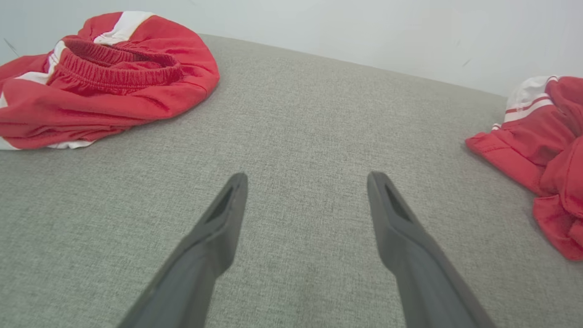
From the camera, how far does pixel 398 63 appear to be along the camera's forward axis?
61.8cm

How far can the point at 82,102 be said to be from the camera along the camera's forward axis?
21.6 centimetres

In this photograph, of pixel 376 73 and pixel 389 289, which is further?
pixel 376 73

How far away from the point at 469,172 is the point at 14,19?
96.2 cm

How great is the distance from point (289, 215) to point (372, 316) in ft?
0.263

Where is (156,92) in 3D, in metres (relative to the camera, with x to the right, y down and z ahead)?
(-0.111, -0.059, 0.253)

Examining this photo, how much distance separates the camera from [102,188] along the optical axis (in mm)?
208

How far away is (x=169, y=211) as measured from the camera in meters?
0.199

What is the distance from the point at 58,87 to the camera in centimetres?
23.2

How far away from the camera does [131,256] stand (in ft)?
0.579

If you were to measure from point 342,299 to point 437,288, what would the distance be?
11.6cm

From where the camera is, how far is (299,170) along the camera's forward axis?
0.769 ft

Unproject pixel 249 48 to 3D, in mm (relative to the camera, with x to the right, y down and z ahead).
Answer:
(-59, -162, 431)

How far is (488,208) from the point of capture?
22.5 centimetres

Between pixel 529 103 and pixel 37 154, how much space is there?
428 mm

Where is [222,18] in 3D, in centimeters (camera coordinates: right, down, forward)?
(-13.9, -29.6, 62.5)

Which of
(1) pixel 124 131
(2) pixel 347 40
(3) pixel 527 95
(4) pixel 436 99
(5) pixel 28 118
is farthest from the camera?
(2) pixel 347 40

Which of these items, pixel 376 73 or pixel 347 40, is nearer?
pixel 376 73

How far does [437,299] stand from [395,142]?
22.5cm

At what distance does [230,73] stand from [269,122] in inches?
4.34

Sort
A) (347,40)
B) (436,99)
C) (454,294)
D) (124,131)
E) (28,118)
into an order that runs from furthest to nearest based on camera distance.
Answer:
1. (347,40)
2. (436,99)
3. (124,131)
4. (28,118)
5. (454,294)

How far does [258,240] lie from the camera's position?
0.623ft
